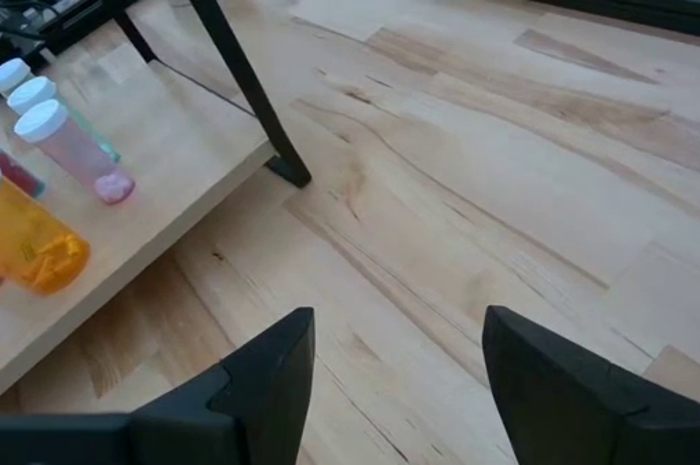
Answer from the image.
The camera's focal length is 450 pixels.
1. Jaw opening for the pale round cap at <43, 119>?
1.0 inches.
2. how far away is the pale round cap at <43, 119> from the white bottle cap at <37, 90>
1.5 inches.
